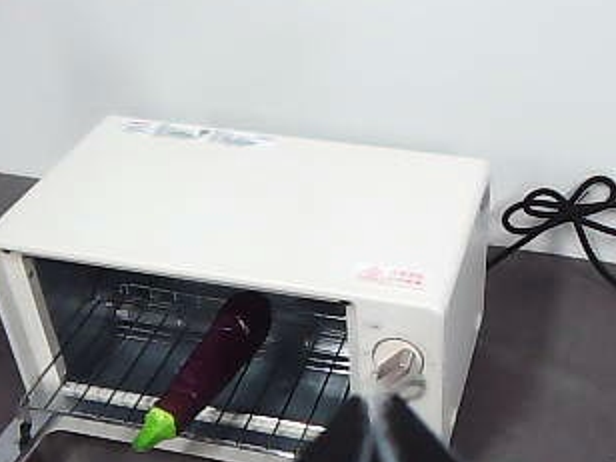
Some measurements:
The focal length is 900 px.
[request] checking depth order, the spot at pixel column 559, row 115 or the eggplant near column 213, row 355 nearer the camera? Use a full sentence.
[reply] The spot at pixel column 559, row 115 and the eggplant near column 213, row 355 differ in depth, and the closer of them is the eggplant near column 213, row 355.
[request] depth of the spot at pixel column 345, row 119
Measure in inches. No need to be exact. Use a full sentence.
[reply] The spot at pixel column 345, row 119 lies at roughly 38 inches from the camera.
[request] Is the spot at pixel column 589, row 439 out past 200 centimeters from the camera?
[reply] No
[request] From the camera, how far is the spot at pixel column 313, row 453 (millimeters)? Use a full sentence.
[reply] The spot at pixel column 313, row 453 appears at a camera distance of 107 millimeters.
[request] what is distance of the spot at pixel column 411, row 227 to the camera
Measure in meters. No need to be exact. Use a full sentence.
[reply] The spot at pixel column 411, row 227 appears at a camera distance of 0.68 meters.
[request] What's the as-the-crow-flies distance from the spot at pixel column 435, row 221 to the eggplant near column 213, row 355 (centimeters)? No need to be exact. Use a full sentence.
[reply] The distance of the spot at pixel column 435, row 221 from the eggplant near column 213, row 355 is about 20 centimeters.
